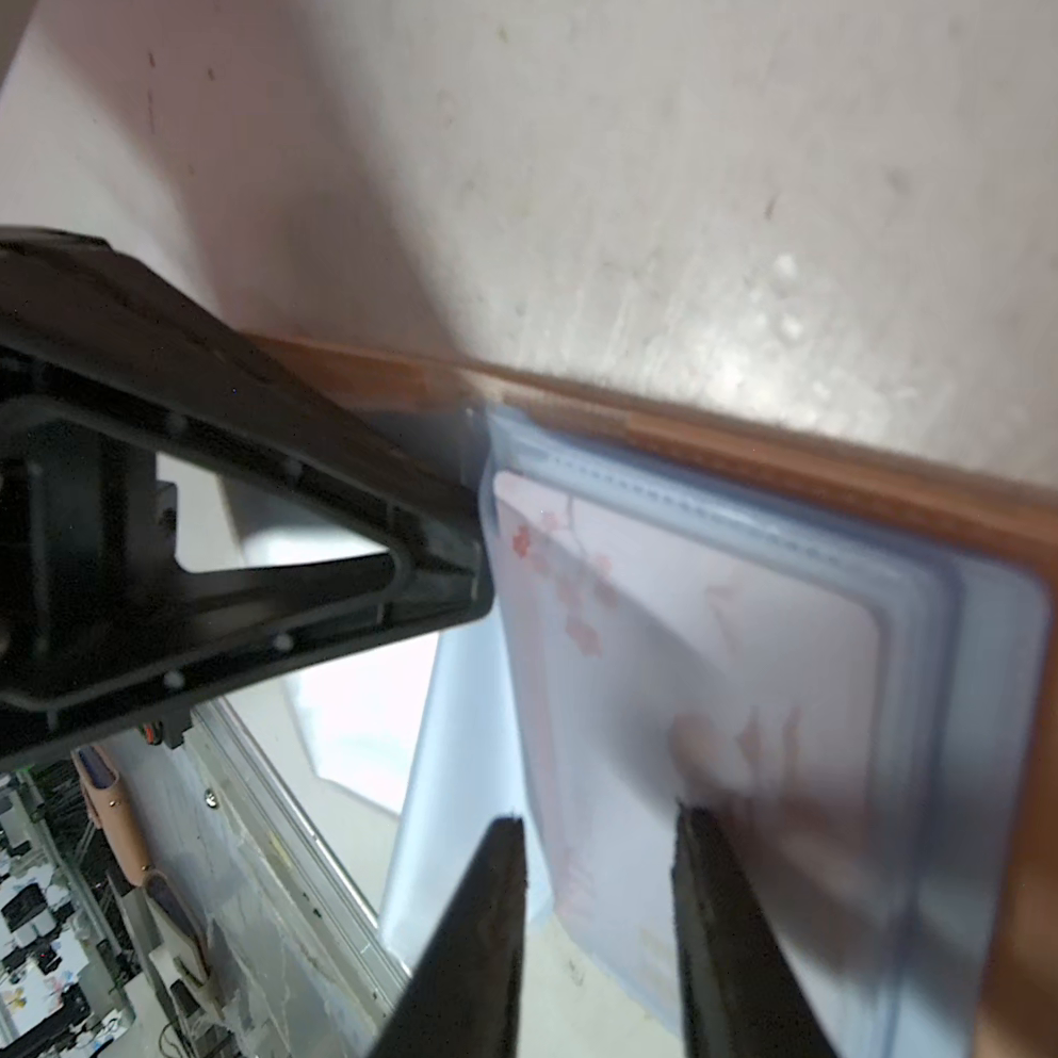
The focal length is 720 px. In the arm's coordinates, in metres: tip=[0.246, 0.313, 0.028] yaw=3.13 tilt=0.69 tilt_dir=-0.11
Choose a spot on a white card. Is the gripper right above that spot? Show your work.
White card: at (725, 649)
Where the gripper would land: (668, 792)
Offset right in the picture ~ 0.008 m
Offset up in the picture ~ 0.027 m
Picture right, in the arm's axes = (cos(yaw), sin(yaw)) = (cos(3.13), sin(3.13)) = (-1.000, 0.012)
Picture up, in the arm's axes = (-sin(yaw), cos(yaw)) = (-0.012, -1.000)
Move = offset right * picture right + offset up * picture up = 0.008 * (-1.000, 0.012) + 0.027 * (-0.012, -1.000) = (-0.008, -0.027) m
New position = tip + move = (0.246, 0.313) + (-0.008, -0.027) = (0.238, 0.286) m
Length of the move = sqrt((-0.008)**2 + (-0.027)**2) = 0.028 m
Lined up (within 0.02 m)? 0.028 >= 0.02, so no
